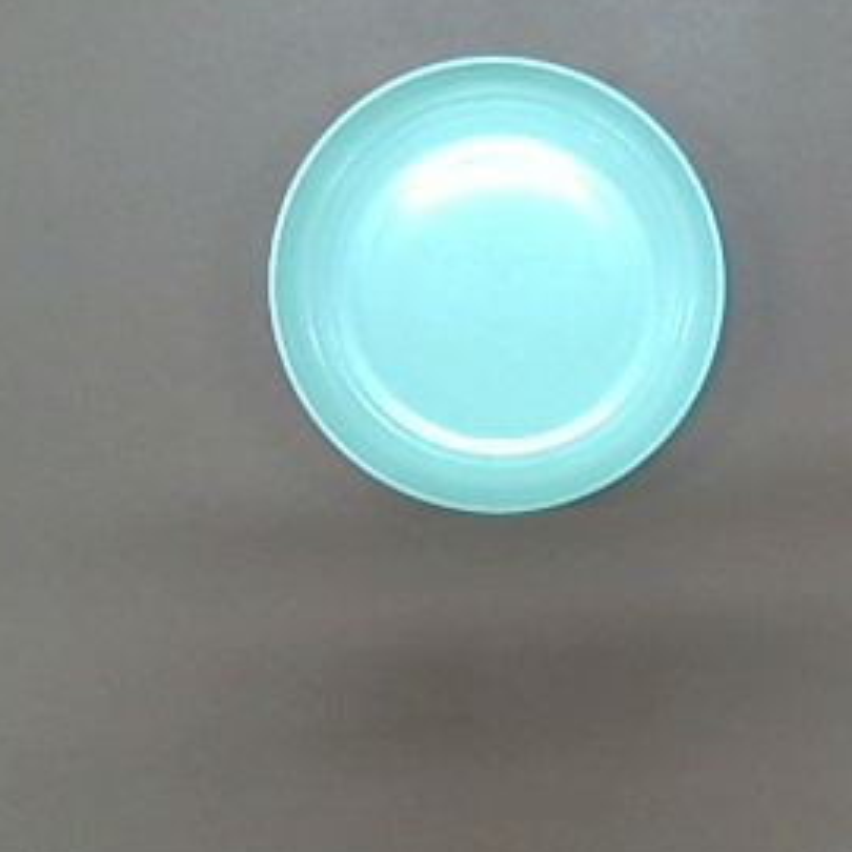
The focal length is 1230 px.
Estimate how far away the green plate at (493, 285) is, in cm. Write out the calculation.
True size ≈ 19.9 cm
Edge pixels: (269, 285), (727, 285)
Size in pixels = 727 − 269 = 458 px
Distance from the camera = focal length × true size / size in pixels = 1230 × 19.9 / 458 = 53.4 cm
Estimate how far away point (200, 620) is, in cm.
58.1
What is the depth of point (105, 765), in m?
0.593
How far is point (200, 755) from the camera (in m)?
0.591
